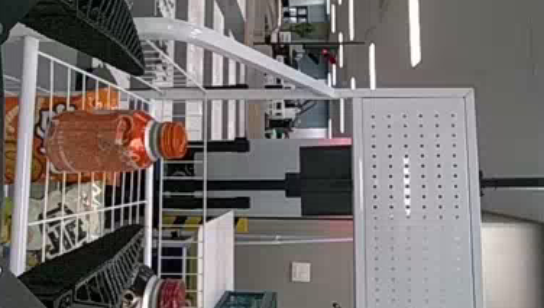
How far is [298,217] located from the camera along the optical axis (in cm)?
214.3

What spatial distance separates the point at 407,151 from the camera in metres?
0.50

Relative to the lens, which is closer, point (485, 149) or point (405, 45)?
point (485, 149)

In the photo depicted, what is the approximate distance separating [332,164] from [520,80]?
171.1cm

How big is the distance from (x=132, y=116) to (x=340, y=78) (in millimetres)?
7951

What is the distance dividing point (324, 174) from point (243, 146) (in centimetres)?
46.2

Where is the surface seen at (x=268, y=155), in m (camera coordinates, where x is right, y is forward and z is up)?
(-0.027, 2.209, -0.010)

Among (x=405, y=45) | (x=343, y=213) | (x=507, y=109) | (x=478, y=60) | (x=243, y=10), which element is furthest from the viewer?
(x=243, y=10)

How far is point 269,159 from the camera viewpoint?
220.1 cm

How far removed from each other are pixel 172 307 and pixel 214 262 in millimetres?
1097

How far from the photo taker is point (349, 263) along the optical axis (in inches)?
80.94

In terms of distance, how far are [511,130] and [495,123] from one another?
0.583 ft

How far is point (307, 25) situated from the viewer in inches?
352.21

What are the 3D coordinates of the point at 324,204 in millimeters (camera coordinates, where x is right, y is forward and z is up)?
(241, 1448, -232)

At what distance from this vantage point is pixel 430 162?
500 mm

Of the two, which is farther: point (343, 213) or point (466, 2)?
point (466, 2)

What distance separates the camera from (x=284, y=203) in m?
2.16

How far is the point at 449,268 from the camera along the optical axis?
49.3 cm

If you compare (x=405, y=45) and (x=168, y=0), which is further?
(x=405, y=45)

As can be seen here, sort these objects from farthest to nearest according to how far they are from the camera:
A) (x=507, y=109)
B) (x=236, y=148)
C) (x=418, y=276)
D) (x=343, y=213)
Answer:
(x=507, y=109)
(x=236, y=148)
(x=343, y=213)
(x=418, y=276)

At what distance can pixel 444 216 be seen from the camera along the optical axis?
497mm

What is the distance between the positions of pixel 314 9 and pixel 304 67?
85.76 inches

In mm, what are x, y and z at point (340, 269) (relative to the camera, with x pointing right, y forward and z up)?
(447, 2058, -755)
